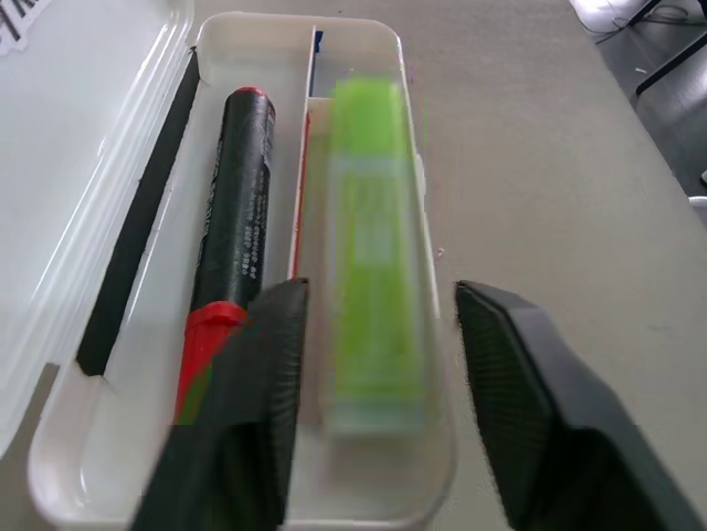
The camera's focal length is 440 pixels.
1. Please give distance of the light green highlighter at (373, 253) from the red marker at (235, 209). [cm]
4.2 centimeters.
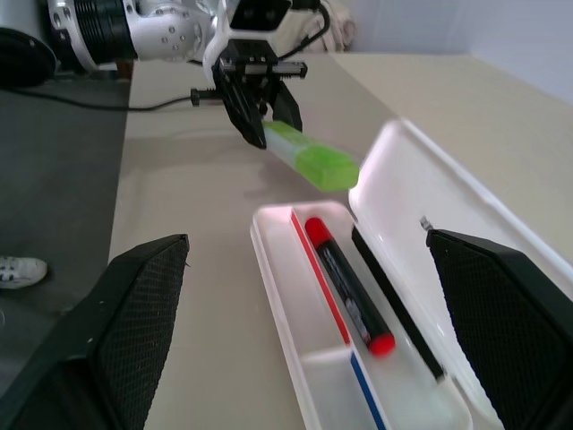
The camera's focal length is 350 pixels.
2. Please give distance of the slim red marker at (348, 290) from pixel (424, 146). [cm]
11.6 centimeters.
